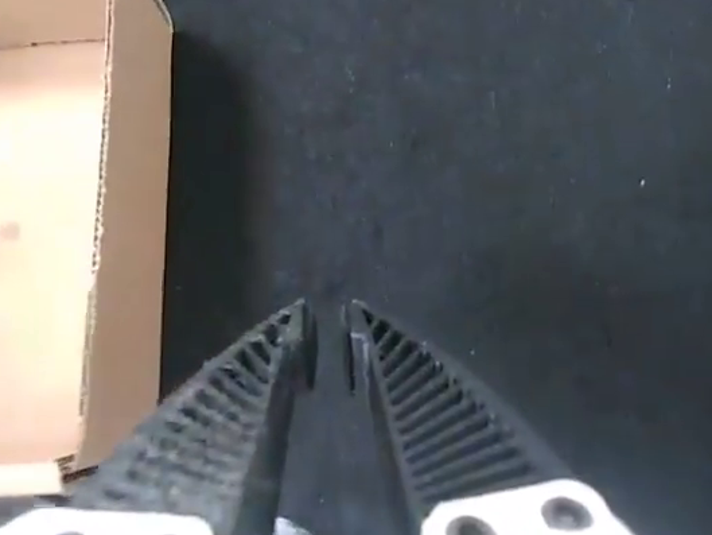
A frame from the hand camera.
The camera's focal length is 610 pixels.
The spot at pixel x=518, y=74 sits 21.0 centimetres from the camera.
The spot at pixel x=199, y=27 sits 22.6 centimetres from the camera.
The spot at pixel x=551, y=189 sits 20.0 centimetres from the camera.
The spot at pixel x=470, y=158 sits 20.5 centimetres from the camera.
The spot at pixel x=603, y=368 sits 18.6 centimetres from the camera.
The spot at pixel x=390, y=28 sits 21.9 centimetres from the camera.
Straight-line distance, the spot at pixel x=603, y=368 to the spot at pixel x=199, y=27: 18.4 centimetres.
